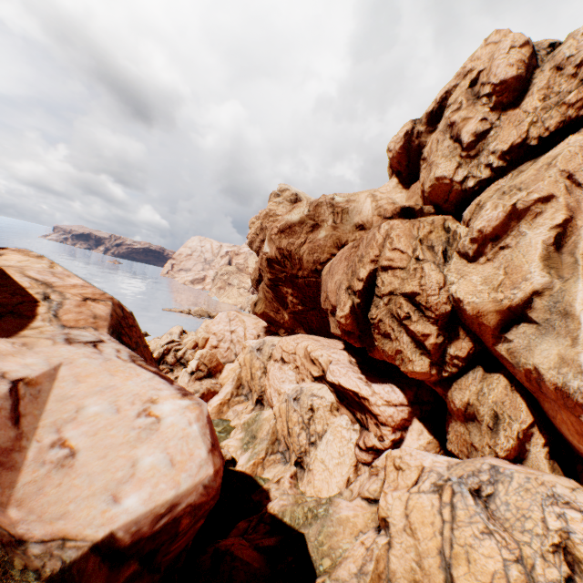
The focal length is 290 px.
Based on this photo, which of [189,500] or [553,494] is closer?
[189,500]

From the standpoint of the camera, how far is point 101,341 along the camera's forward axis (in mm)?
10766

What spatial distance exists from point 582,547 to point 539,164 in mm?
13914

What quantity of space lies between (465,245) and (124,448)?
14.6 m

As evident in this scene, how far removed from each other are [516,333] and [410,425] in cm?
976

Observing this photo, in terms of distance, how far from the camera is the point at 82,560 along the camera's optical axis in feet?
17.5

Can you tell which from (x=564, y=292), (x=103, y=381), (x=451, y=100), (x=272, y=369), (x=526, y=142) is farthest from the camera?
(x=272, y=369)

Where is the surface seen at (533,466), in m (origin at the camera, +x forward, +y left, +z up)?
(11.54, -9.57, -6.94)

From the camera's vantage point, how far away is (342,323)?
57.5ft

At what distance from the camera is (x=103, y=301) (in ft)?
42.4

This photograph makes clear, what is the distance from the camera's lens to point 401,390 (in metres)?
18.7

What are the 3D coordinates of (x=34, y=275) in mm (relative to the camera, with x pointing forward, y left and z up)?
(12156, 10732, 665)

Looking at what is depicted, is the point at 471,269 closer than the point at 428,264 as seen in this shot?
Yes

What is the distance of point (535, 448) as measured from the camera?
11.5 meters

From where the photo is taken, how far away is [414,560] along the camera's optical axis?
10336mm

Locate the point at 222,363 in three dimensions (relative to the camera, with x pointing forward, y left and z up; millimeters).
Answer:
(40938, 9659, -10042)

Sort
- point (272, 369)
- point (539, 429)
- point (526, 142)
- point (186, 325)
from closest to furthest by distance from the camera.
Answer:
1. point (539, 429)
2. point (526, 142)
3. point (272, 369)
4. point (186, 325)

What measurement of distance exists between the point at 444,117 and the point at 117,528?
85.3 feet

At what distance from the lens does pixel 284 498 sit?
15867 millimetres

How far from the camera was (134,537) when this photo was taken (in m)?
6.45

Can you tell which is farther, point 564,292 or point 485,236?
point 485,236

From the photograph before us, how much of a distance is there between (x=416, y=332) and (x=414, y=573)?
8928 millimetres

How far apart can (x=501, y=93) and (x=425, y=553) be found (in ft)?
68.9
